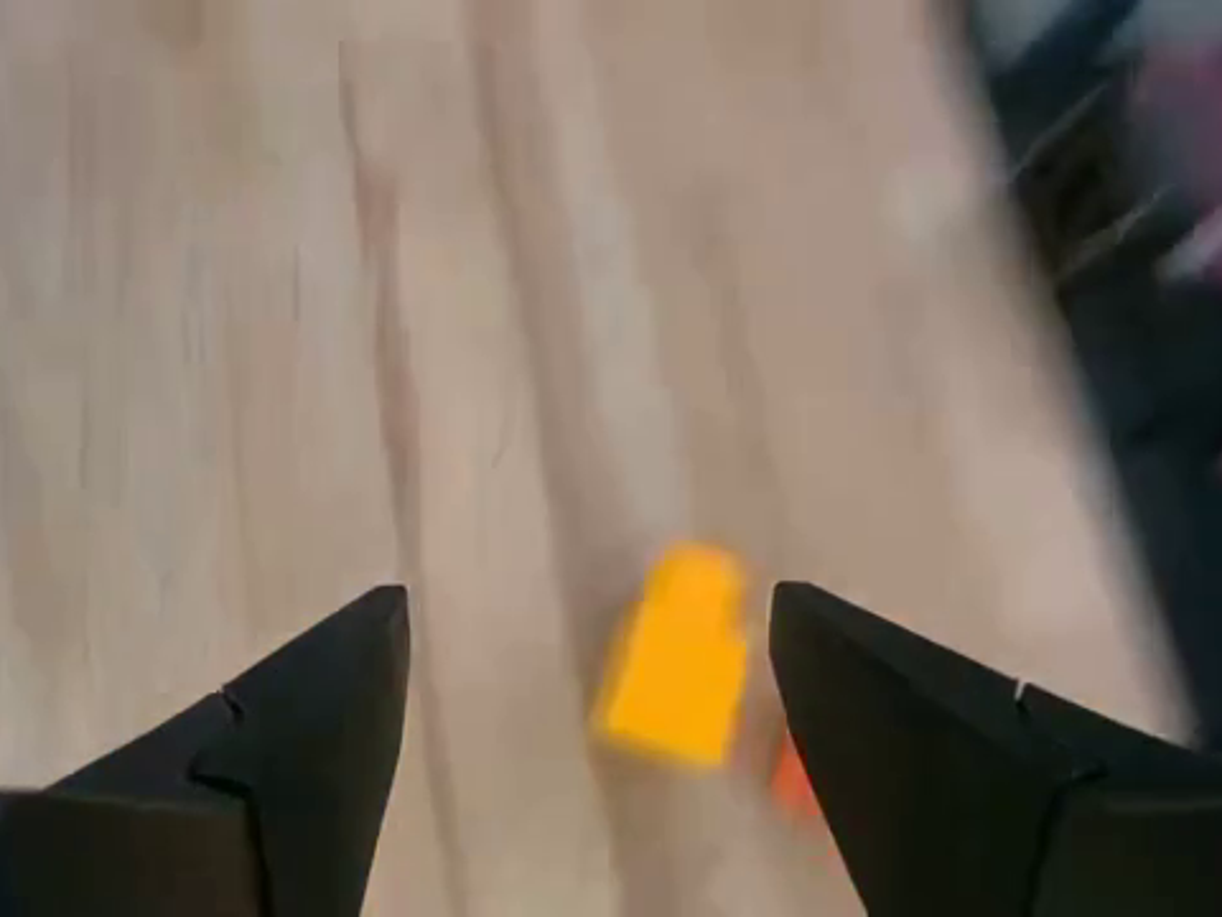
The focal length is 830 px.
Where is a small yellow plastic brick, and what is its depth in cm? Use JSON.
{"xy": [673, 686], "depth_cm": 22.2}
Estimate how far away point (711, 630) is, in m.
0.23
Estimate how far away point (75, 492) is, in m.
0.25
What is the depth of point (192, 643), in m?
0.25
